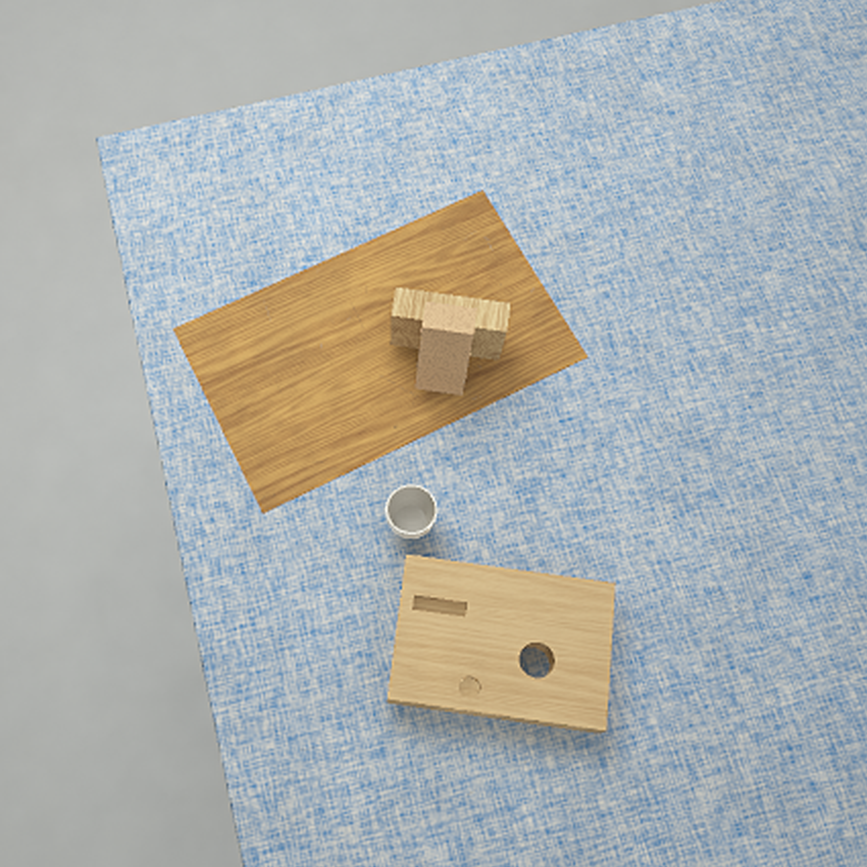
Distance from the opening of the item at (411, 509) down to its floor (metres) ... 0.040m
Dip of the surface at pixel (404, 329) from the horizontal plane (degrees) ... 90 deg
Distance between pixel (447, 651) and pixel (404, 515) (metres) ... 0.146m
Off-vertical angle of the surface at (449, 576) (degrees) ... 90 deg
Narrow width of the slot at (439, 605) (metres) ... 0.014m
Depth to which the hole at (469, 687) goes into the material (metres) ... 0.007m
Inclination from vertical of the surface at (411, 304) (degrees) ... 90 deg
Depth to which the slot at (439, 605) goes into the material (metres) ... 0.009m
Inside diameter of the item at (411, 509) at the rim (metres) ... 0.045m
